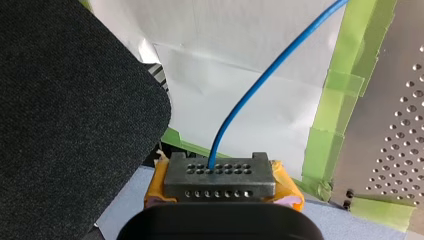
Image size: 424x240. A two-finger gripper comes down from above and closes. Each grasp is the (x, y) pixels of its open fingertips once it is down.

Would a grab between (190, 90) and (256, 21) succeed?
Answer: No

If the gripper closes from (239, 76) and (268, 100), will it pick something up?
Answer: Yes

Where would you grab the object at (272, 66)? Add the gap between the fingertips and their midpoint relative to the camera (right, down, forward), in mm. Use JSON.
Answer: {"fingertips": [[227, 114], [299, 41]], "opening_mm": 71, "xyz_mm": [24, -24, 166]}

